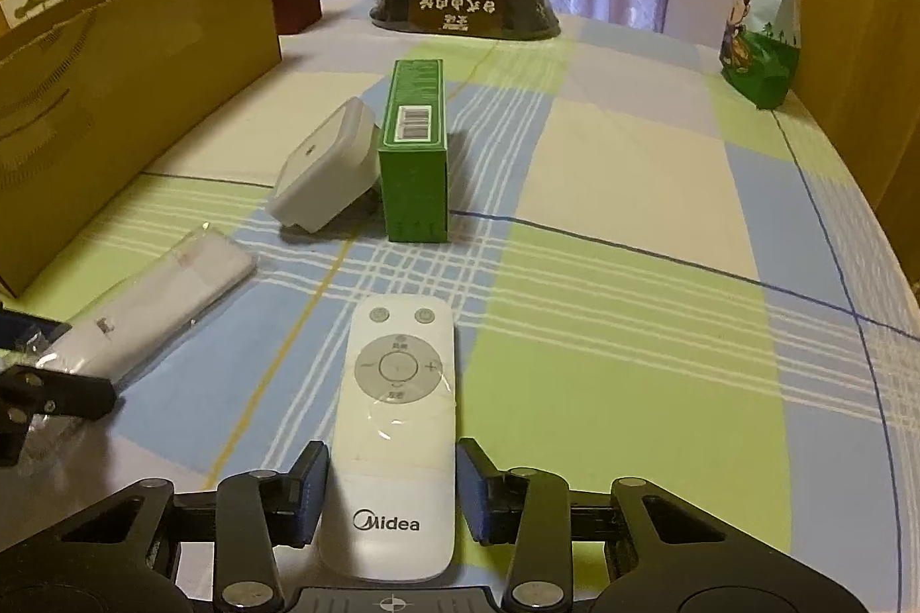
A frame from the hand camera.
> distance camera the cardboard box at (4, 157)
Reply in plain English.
The depth of the cardboard box at (4, 157) is 205 millimeters.
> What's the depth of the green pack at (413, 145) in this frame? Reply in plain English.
The depth of the green pack at (413, 145) is 207 millimeters.
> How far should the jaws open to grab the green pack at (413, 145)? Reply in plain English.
The estimated width of the green pack at (413, 145) is 30 millimeters.
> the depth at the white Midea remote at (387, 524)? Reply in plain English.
The estimated depth of the white Midea remote at (387, 524) from the camera is 129 millimeters.
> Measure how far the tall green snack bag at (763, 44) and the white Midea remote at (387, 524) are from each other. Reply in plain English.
In the real scene, the tall green snack bag at (763, 44) and the white Midea remote at (387, 524) are separated by 514 millimeters, point to point.
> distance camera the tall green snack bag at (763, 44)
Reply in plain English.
The range from the camera to the tall green snack bag at (763, 44) is 307 millimeters.
